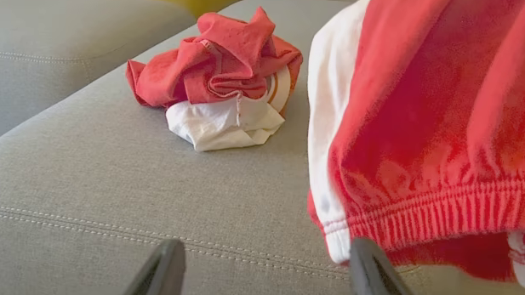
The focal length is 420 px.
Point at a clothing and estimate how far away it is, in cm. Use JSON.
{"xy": [220, 81], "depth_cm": 38.5}
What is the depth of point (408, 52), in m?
0.154
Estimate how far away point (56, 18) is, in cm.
91.0
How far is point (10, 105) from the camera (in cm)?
81.6
